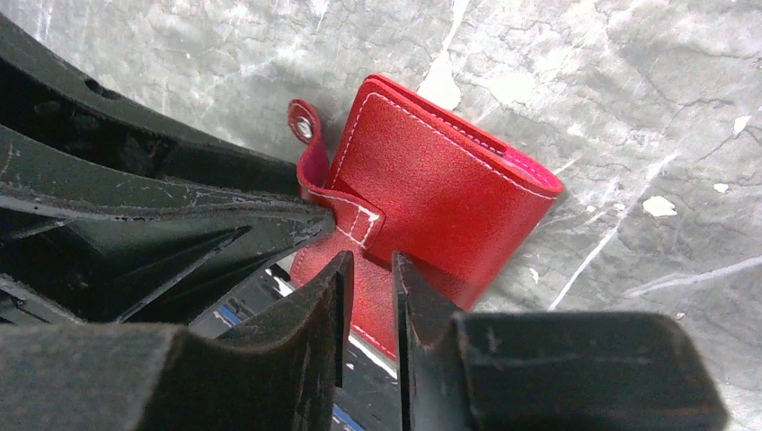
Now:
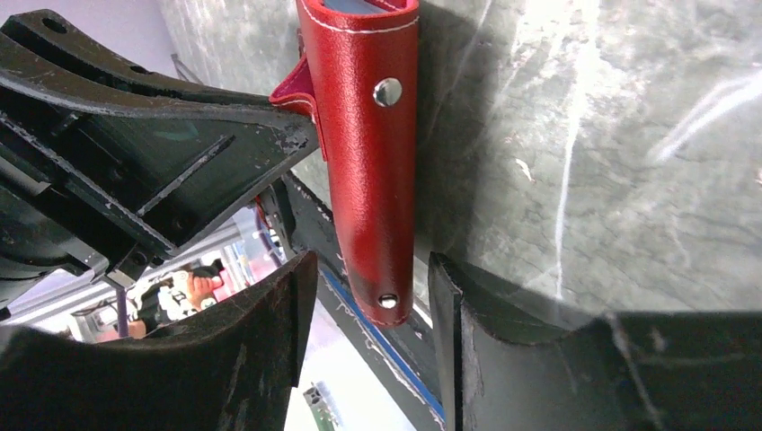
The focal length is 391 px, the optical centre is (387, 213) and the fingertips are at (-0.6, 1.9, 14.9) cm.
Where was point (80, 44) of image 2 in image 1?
[16, 44]
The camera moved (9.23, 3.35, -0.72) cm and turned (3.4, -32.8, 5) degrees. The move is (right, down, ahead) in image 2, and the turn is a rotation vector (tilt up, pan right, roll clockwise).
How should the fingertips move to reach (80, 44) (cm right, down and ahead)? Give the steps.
Match in image 1: (16, 44)
Lens distortion: small
Without the rotation = (16, 44) rotated by (-3.4, 32.8, -5) degrees = (308, 127)
Shift in x = 308 − 80 = 228 px
Pixels from centre = 308 − 387 = -79 px
Depth = (focal length × move right − pixels from centre × move ahead) / shift = (391 × 9.23 − (-79) × (-0.72)) / 228 = (3608.93 − 56.88) / 228 = 3552.05 / 228 = 15.6 cm
Right of the camera ≈ -12.4 cm
Down from the camera ≈ -6.8 cm
From the fingertips = (right, down, depth) − fingertips = (-12.4, -6.8, 15.6) − (-0.6, 1.9, 14.9) = (-11.8, -8.7, 0.7) cm
Would the fingertips close on that exact spot? no
